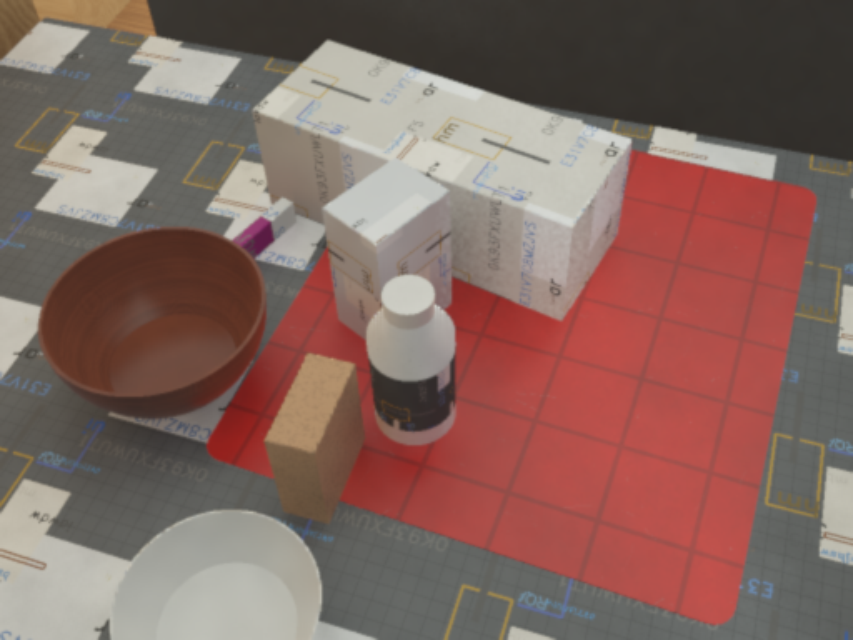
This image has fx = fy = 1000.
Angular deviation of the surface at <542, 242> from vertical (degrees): 0
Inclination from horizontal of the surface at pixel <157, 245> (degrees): 80
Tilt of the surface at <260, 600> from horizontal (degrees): 0
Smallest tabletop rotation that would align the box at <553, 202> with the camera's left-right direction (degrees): 30
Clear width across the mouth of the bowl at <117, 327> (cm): 14
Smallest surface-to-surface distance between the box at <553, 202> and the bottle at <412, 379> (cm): 9
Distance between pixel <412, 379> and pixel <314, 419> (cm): 6
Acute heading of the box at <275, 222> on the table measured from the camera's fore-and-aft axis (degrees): 39
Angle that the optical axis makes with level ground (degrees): 50
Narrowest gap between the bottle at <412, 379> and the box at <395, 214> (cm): 2
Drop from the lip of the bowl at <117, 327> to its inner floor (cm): 6
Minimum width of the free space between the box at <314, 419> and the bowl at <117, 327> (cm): 4
